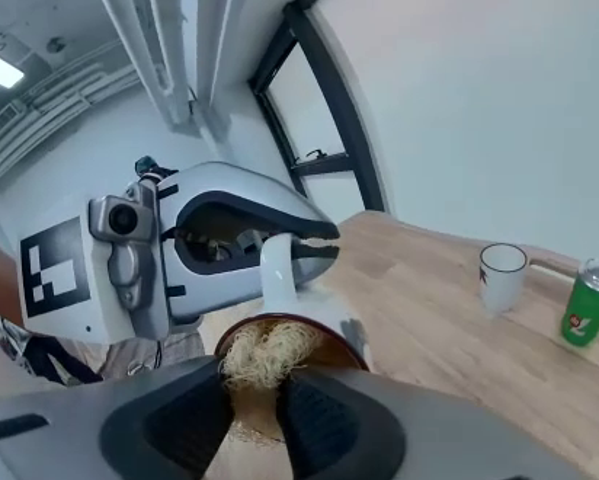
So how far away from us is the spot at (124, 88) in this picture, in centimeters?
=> 169 cm
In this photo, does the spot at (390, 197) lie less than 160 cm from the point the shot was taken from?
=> Yes
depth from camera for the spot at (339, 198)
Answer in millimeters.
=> 1529 mm
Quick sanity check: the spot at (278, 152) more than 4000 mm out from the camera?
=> No
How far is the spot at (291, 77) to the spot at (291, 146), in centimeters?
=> 58 cm
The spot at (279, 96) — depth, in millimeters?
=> 1473 mm
